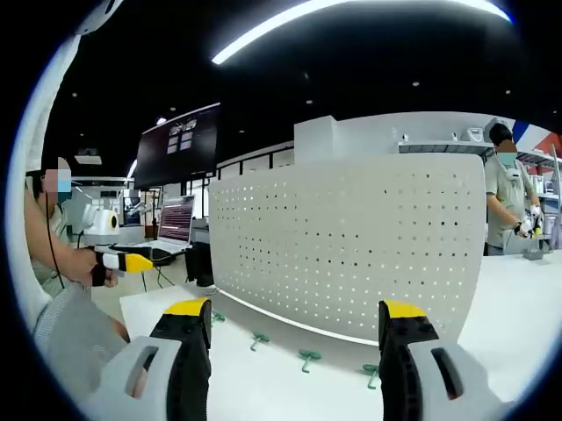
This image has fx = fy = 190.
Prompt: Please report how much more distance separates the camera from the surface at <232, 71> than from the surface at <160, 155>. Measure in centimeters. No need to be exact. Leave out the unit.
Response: 116

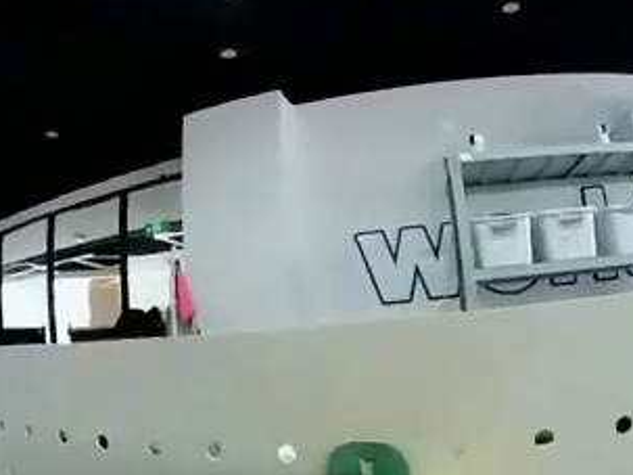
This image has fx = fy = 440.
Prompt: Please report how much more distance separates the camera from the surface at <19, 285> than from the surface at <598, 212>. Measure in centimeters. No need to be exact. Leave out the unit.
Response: 215

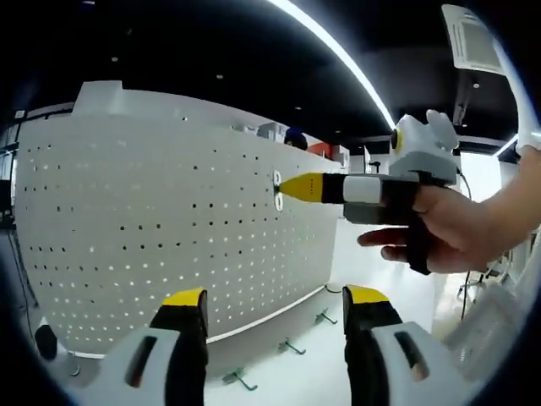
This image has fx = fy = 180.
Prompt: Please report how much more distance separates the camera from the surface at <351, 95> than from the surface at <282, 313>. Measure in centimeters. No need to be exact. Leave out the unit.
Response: 212

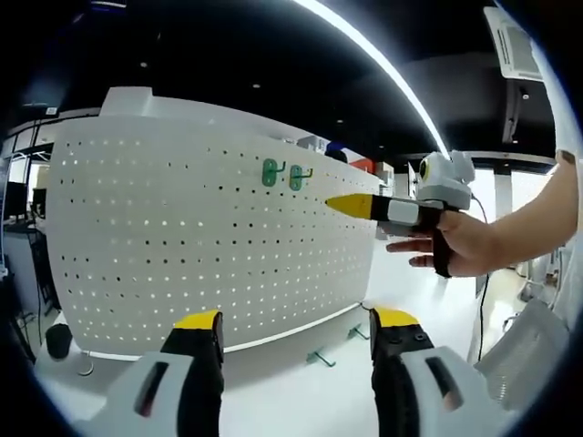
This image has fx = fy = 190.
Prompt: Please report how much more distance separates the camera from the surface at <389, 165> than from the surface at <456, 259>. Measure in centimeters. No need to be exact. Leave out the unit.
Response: 451

